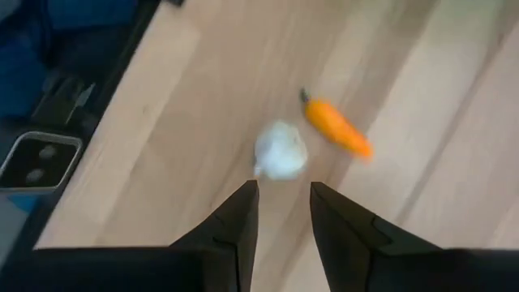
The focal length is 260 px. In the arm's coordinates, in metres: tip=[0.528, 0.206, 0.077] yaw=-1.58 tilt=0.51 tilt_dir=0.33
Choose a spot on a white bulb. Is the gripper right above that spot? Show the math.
White bulb: at (280, 152)
Spot straight below the gripper: (296, 186)
Offset right in the picture ≈ -0.009 m
Offset up in the picture ≈ 0.022 m
Picture right, in the arm's axes = (cos(yaw), sin(yaw)) = (cos(-1.58), sin(-1.58)) = (-0.009, -1.000)
Picture up, in the arm's axes = (-sin(yaw), cos(yaw)) = (1.000, -0.009)
Move = offset right × picture right + offset up × picture up = -0.009 × (-0.009, -1.000) + 0.022 × (1.000, -0.009) = (0.022, 0.009) m
New position = tip + move = (0.528, 0.206) + (0.022, 0.009) = (0.550, 0.215) m
Length of the move = √(0.022² + 0.009²) = 0.024 m
Lined up (within 0.02 m)? 0.024 ≥ 0.02, so no
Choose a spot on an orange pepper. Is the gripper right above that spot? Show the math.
Orange pepper: at (338, 129)
Spot straight below the gripper: (296, 186)
Offset right in the picture ≈ 0.028 m
Offset up in the picture ≈ 0.036 m
Picture right, in the arm's axes = (cos(yaw), sin(yaw)) = (cos(-1.58), sin(-1.58)) = (-0.009, -1.000)
Picture up, in the arm's axes = (-sin(yaw), cos(yaw)) = (1.000, -0.009)
Move = offset right × picture right + offset up × picture up = 0.028 × (-0.009, -1.000) + 0.036 × (1.000, -0.009) = (0.036, -0.028) m
New position = tip + move = (0.528, 0.206) + (0.036, -0.028) = (0.564, 0.178) m
Length of the move = √(0.036² + (-0.028)²) = 0.046 m
Lined up (within 0.02 m)? 0.046 ≥ 0.02, so no
